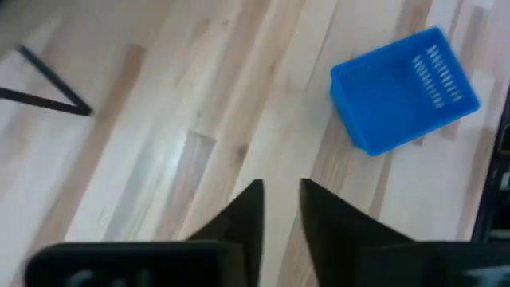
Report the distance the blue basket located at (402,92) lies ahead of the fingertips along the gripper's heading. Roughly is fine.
28 centimeters forward.
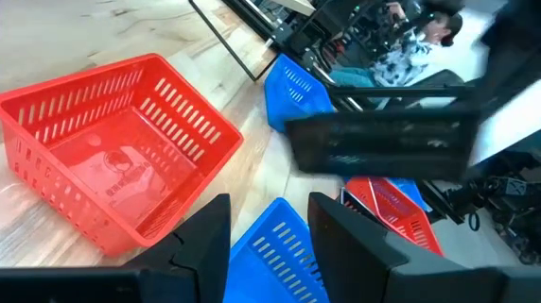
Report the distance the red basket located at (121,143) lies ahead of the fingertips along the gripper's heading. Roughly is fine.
16 centimeters forward.
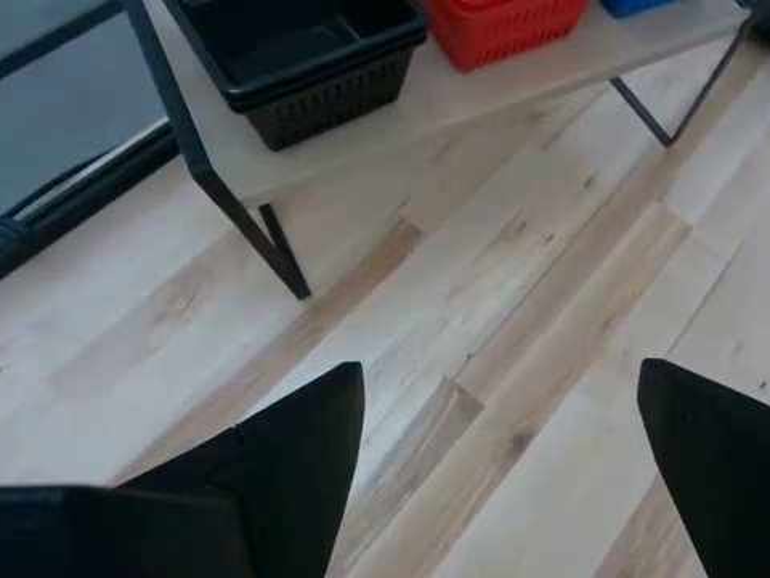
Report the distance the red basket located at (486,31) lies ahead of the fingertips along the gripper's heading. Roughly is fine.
27 centimeters forward.
